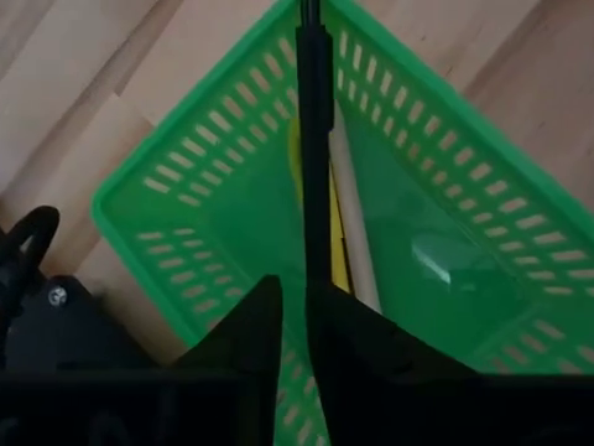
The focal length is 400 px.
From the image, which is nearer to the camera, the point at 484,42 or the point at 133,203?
the point at 133,203

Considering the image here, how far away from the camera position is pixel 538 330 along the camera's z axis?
168mm

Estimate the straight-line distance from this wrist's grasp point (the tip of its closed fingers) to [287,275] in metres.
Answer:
0.073

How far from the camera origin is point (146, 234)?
15.4 cm

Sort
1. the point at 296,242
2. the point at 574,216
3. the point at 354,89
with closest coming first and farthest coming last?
the point at 574,216 → the point at 354,89 → the point at 296,242

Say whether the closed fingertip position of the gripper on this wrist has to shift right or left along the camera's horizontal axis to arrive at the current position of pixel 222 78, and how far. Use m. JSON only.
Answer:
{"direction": "left", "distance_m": 0.026}

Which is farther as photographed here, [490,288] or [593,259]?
[490,288]

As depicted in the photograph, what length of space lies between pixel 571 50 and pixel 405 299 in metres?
0.121

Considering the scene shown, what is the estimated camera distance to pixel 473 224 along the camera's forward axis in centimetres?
16.5

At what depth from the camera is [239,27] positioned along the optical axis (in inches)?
7.58

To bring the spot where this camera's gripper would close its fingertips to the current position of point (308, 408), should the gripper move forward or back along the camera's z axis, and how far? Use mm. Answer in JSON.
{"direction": "forward", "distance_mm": 45}

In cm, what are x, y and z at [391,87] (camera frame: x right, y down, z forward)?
(3.1, -4.6, 13.8)

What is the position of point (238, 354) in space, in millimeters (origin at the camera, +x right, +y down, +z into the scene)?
(-9, 21, 62)

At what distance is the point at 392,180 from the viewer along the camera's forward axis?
177mm

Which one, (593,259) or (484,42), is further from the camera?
(484,42)

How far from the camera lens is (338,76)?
0.162 metres

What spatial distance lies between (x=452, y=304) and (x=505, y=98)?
0.088 m

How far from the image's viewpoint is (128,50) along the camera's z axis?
7.90 inches

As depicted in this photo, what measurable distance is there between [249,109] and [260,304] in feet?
0.324

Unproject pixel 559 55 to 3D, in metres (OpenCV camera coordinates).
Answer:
(0.106, -0.068, 0.172)

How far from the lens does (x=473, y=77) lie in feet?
0.580

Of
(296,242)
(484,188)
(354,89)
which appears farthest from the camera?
(296,242)

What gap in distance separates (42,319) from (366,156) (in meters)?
0.170

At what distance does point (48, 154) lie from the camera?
206 millimetres

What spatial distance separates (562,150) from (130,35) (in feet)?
0.679

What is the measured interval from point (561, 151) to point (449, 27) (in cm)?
6.9

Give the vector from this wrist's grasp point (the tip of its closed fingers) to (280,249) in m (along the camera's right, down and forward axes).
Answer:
(-0.008, -0.008, 0.073)
